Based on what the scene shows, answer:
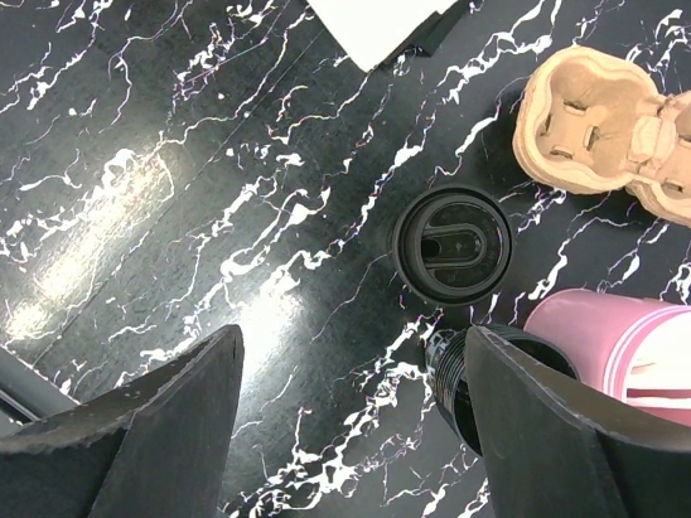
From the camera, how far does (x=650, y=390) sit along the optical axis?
358mm

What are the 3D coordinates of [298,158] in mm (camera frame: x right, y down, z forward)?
(-42, -89, 441)

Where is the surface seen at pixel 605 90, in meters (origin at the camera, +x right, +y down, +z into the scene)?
(0.215, -0.140, 0.402)

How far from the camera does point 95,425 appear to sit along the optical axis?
3.03 inches

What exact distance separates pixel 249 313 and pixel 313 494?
179 millimetres

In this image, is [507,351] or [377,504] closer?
[507,351]

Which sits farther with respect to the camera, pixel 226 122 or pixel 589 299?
pixel 226 122

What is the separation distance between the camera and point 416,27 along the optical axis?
16.28 inches

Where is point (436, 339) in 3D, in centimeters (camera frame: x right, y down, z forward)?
(8.0, 7.1, 43.0)

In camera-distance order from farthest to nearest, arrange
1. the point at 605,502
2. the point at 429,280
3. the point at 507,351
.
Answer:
the point at 429,280
the point at 507,351
the point at 605,502

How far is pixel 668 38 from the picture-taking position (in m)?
0.457

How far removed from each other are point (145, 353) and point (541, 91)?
399mm

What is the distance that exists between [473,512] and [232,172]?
38.9 centimetres

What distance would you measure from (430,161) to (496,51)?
0.387ft

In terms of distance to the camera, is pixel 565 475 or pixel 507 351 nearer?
pixel 565 475

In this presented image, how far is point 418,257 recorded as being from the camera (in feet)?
1.097

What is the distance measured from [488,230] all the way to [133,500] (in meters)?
0.305

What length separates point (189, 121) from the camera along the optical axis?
1.424 ft

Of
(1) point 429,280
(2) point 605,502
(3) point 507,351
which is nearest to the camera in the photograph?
(2) point 605,502

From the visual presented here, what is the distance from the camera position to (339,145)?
442 mm

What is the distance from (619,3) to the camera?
1.485ft

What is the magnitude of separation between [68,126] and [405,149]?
29.2cm

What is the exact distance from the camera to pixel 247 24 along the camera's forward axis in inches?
17.09
